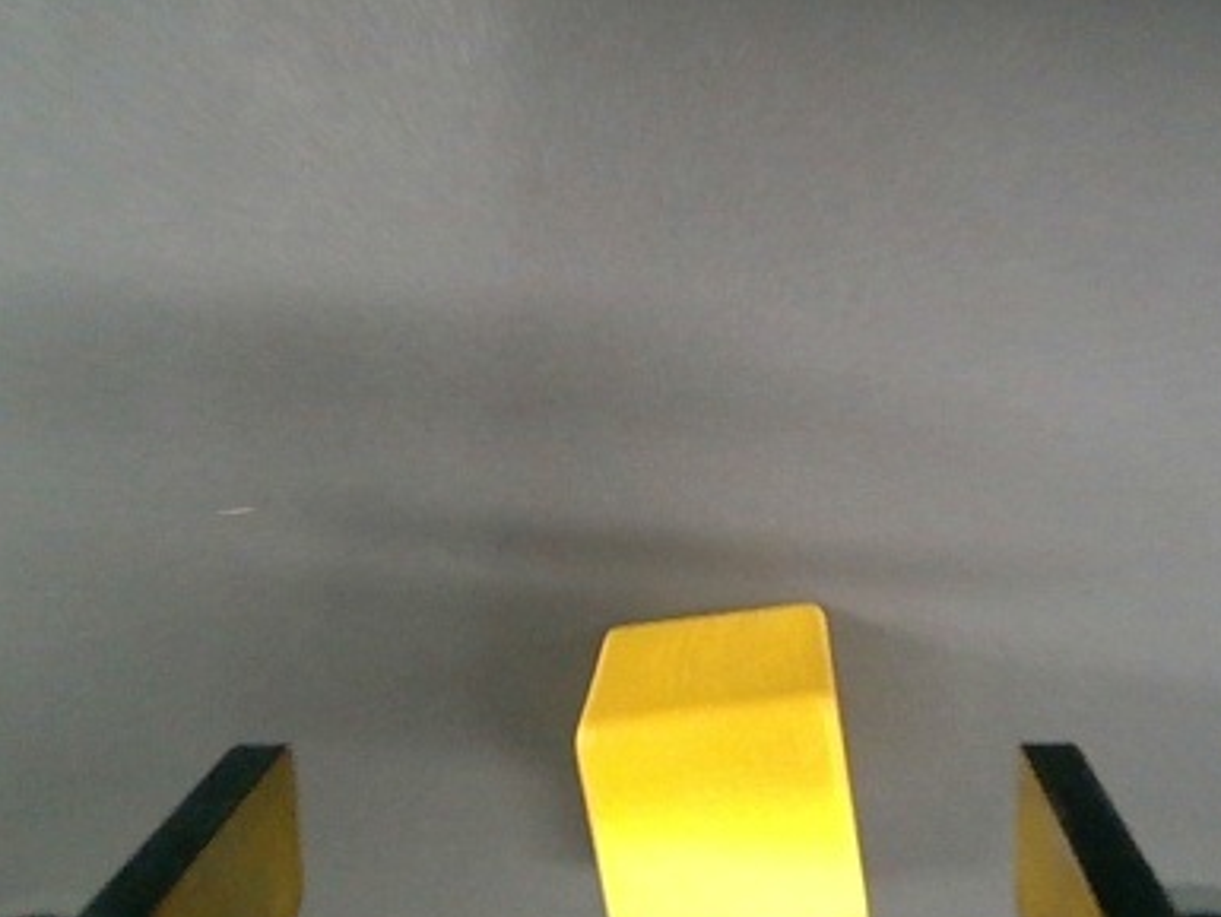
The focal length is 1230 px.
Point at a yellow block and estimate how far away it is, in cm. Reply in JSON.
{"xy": [708, 731], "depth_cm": 23.1}
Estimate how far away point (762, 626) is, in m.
0.269
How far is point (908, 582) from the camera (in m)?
0.276
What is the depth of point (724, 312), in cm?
26.7
